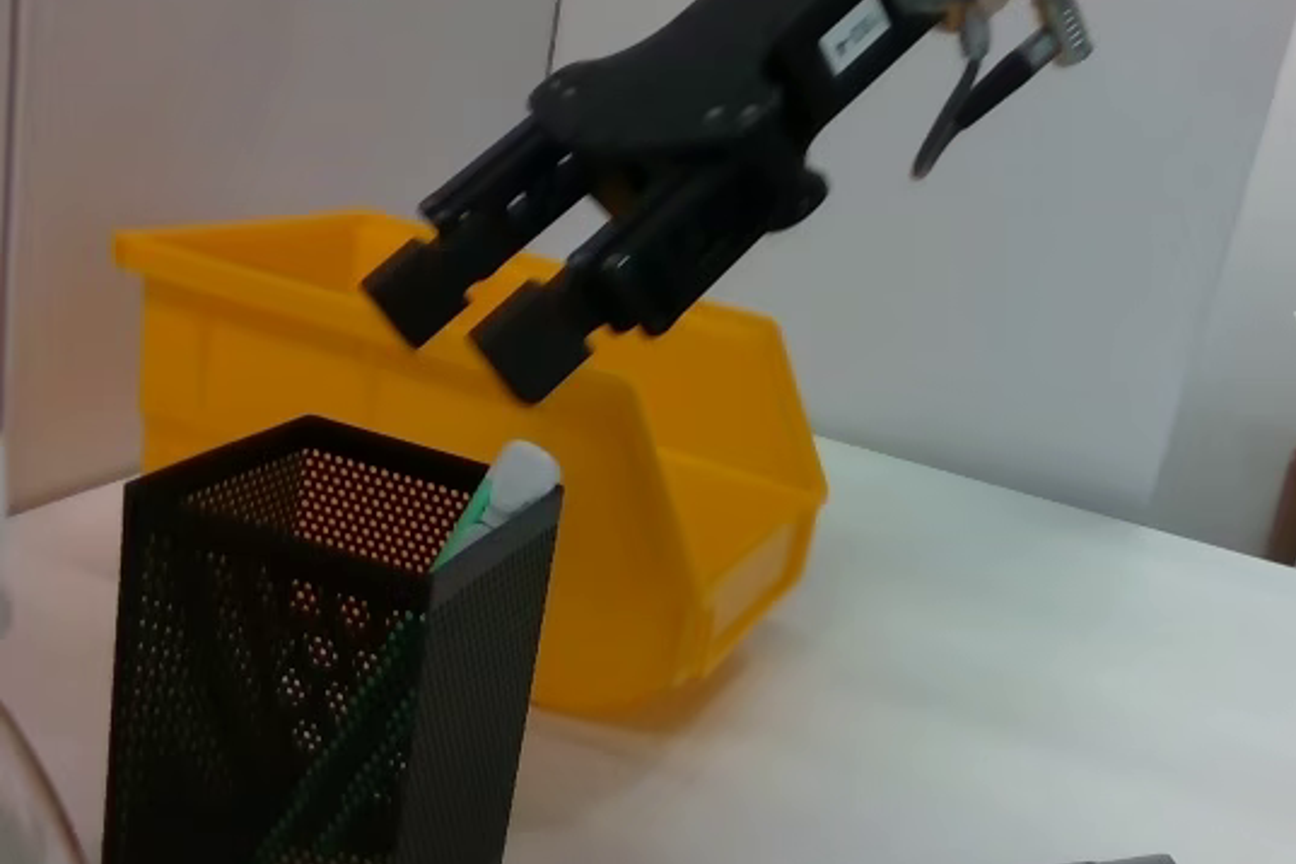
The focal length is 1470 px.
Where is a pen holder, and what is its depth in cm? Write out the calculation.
Pixel: (314, 850)
Opposite edges: (113, 680), (520, 748)
Size in the image = sqrt((520 - 113)^2 + (748 - 680)^2) = 413 px
True size: about 9.8 cm
Depth = focal length * true size / size in the image = 1470 * 9.8 / 413 = 34.9 cm
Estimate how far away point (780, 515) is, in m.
0.53
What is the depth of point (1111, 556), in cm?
75.2
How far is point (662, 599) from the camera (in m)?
0.45
